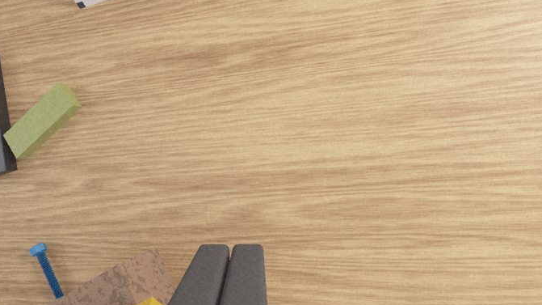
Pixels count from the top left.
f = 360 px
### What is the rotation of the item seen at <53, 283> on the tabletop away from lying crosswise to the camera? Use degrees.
57°

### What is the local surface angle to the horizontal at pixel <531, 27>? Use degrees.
0°

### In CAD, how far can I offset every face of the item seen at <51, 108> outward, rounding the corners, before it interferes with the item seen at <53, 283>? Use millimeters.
65 millimetres

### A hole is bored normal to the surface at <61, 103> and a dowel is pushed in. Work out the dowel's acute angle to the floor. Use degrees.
90°

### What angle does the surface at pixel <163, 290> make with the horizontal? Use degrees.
90°

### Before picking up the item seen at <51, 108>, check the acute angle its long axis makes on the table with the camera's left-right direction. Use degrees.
38°

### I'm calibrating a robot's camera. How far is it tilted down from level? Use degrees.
76°

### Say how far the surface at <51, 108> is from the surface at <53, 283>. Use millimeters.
126 millimetres

